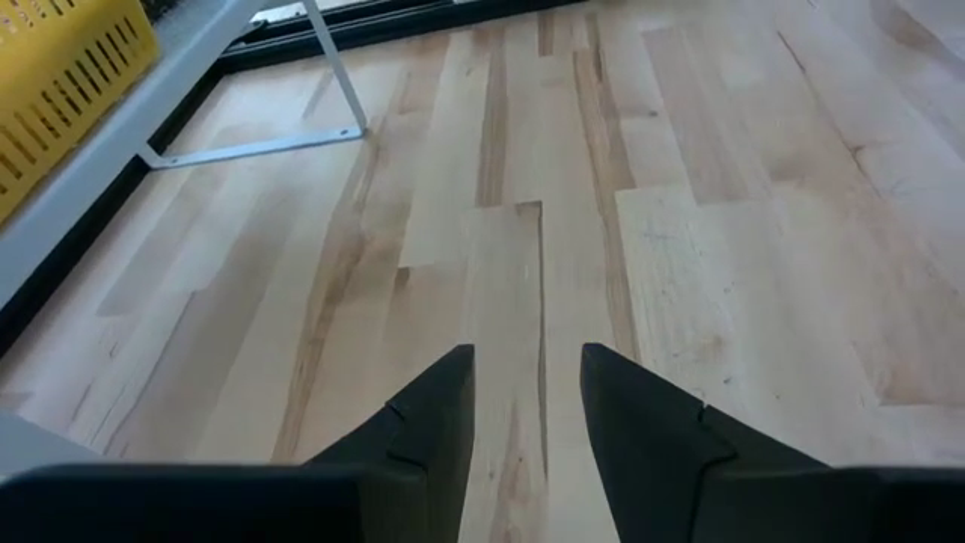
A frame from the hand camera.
Depth aside, aligning with the yellow basket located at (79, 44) needs a move of 156 millimeters to the left and 74 millimeters up.
Only counting the approach direction, the yellow basket is forward of the fingertip plane by 93 millimeters.
